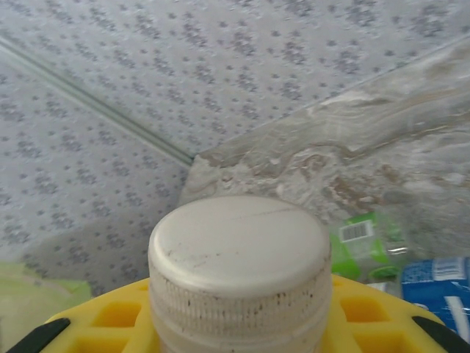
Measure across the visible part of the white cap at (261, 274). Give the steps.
Real size ≈ 3.8 cm
Opposite edges: (150, 274), (330, 274)
Size in pixels = 330 - 150 = 180 px
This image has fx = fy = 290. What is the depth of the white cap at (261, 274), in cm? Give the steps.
Depth = focal length × real size / size in pixels = 290 × 3.8 / 180 = 6.1 cm
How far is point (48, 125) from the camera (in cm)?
66.5
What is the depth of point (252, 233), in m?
0.065
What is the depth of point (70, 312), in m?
0.067
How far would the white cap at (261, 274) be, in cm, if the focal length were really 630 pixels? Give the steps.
Depth = focal length × real size / size in pixels = 630 × 3.8 / 180 = 13.3 cm
